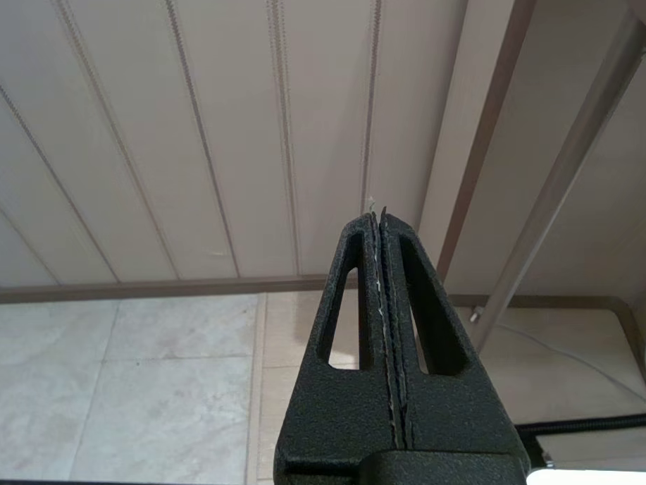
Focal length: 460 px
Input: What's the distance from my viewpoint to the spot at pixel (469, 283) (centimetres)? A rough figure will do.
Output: 95
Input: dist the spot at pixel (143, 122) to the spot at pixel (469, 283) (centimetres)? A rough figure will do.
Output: 68
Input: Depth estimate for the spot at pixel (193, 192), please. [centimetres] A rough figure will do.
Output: 80
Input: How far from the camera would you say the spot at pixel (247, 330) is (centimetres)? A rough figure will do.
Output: 95
